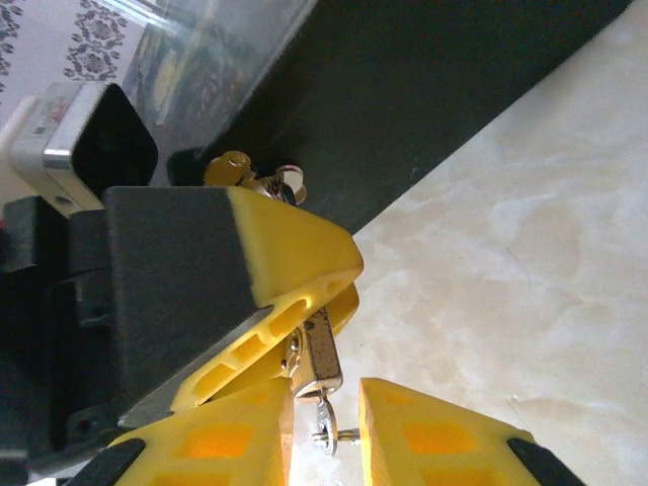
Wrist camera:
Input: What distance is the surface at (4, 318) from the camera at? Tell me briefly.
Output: The depth is 8.5 centimetres.
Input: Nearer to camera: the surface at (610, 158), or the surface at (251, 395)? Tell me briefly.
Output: The surface at (251, 395) is closer.
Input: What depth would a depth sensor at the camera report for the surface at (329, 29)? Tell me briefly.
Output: Maybe 10.2 centimetres.
